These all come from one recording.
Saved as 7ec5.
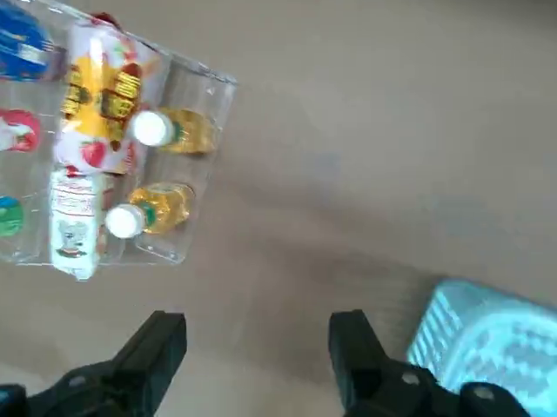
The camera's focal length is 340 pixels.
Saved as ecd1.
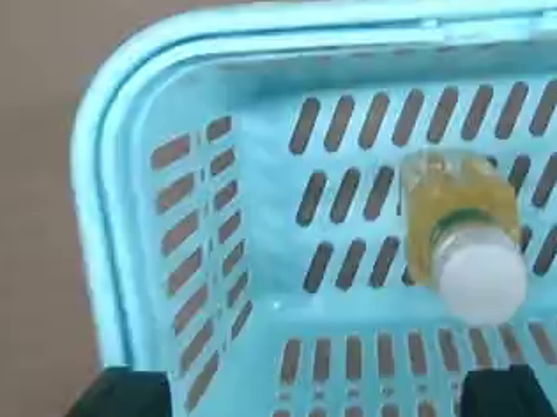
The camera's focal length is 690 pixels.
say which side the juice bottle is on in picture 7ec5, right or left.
Left
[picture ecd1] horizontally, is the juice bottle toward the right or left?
Right
